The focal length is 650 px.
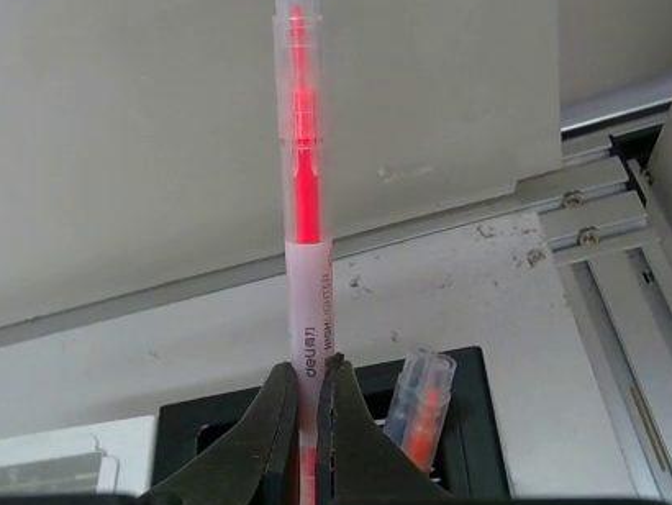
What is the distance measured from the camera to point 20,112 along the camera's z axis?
327 mm

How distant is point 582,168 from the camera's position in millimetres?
402

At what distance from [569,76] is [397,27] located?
11.4 centimetres

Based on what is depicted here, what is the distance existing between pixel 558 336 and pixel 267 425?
0.256 m

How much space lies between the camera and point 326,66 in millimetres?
321

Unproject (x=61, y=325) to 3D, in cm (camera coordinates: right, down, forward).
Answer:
(-18.8, 5.0, 44.1)

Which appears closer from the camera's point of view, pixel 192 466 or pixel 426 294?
pixel 192 466

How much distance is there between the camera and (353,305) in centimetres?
37.5

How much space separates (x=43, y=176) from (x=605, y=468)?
0.324 meters

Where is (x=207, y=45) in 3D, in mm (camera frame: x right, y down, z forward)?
(-60, -96, 307)

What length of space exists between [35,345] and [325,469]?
40.1 cm

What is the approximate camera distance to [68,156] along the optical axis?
352mm

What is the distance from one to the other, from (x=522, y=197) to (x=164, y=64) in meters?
0.221

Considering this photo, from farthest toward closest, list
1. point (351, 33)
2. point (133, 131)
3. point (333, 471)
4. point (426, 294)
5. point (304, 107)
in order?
point (426, 294) > point (133, 131) > point (351, 33) > point (304, 107) > point (333, 471)

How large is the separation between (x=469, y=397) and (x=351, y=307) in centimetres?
19.3

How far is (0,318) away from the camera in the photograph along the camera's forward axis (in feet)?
1.503

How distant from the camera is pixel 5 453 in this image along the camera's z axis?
0.218 meters

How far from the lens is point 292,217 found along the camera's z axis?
13.5 cm

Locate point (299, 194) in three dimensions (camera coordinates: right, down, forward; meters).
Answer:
(-0.008, -0.012, 0.134)

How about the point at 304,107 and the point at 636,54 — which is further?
the point at 636,54

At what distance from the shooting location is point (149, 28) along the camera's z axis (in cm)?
29.8

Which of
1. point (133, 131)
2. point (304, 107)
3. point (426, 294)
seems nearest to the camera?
point (304, 107)

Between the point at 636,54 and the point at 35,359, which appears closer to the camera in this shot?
the point at 636,54
